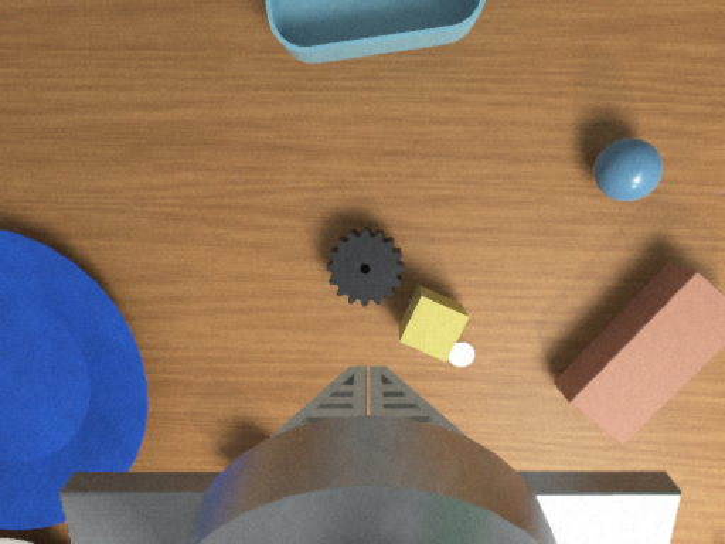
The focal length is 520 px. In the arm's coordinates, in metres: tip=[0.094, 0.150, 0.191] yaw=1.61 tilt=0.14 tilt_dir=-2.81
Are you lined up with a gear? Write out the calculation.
Gear: at (366, 278)
Where the gripper would land: (380, 257)
Gap right in the picture ≈ -0.010 m
Gap up in the picture ≈ -0.015 m
Picture right, in the arm's axes = (cos(yaw), sin(yaw)) = (cos(1.61), sin(1.61)) = (-0.039, 0.999)
Picture up, in the arm's axes = (-sin(yaw), cos(yaw)) = (-0.999, -0.039)
Move = gap right × picture right + gap up × picture up = -0.010 × (-0.039, 0.999) + (-0.015) × (-0.999, -0.039) = (0.015, -0.009) m
New position = tip + move = (0.094, 0.150) + (0.015, -0.009) = (0.109, 0.141) m
Length of the move = √(0.015² + (-0.009)²) = 0.017 m
Lined up (within 0.02 m)? 0.017 < 0.02, so yes
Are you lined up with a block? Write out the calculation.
Block: at (432, 323)
Where the gripper would land: (380, 257)
Gap right in the picture ≈ 0.035 m
Gap up in the picture ≈ -0.042 m
Picture right, in the arm's axes = (cos(yaw), sin(yaw)) = (cos(1.61), sin(1.61)) = (-0.039, 0.999)
Picture up, in the arm's axes = (-sin(yaw), cos(yaw)) = (-0.999, -0.039)
Move = gap right × picture right + gap up × picture up = 0.035 × (-0.039, 0.999) + (-0.042) × (-0.999, -0.039) = (0.041, 0.037) m
New position = tip + move = (0.094, 0.150) + (0.041, 0.037) = (0.135, 0.187) m
Length of the move = √(0.041² + 0.037²) = 0.055 m
Lined up (within 0.02 m)? 0.055 ≥ 0.02, so no
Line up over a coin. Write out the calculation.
Coin: at (462, 354)
Where the gripper would land: (380, 257)
Gap right in the picture ≈ 0.060 m
Gap up in the picture ≈ -0.075 m
Picture right, in the arm's axes = (cos(yaw), sin(yaw)) = (cos(1.61), sin(1.61)) = (-0.039, 0.999)
Picture up, in the arm's axes = (-sin(yaw), cos(yaw)) = (-0.999, -0.039)
Move = gap right × picture right + gap up × picture up = 0.060 × (-0.039, 0.999) + (-0.075) × (-0.999, -0.039) = (0.073, 0.063) m
New position = tip + move = (0.094, 0.150) + (0.073, 0.063) = (0.167, 0.213) m
Length of the move = √(0.073² + 0.063²) = 0.096 m
Lined up to begin with (within 0.02 m)? 0.096 ≥ 0.02, so no
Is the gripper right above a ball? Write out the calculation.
Ball: at (628, 169)
Where the gripper would land: (380, 257)
Gap right in the picture ≈ 0.150 m
Gap up in the picture ≈ 0.057 m
Picture right, in the arm's axes = (cos(yaw), sin(yaw)) = (cos(1.61), sin(1.61)) = (-0.039, 0.999)
Picture up, in the arm's axes = (-sin(yaw), cos(yaw)) = (-0.999, -0.039)
Move = gap right × picture right + gap up × picture up = 0.150 × (-0.039, 0.999) + 0.057 × (-0.999, -0.039) = (-0.063, 0.148) m
New position = tip + move = (0.094, 0.150) + (-0.063, 0.148) = (0.031, 0.298) m
Length of the move = √((-0.063)² + 0.148²) = 0.161 m
Lined up (within 0.02 m)? 0.161 ≥ 0.02, so no
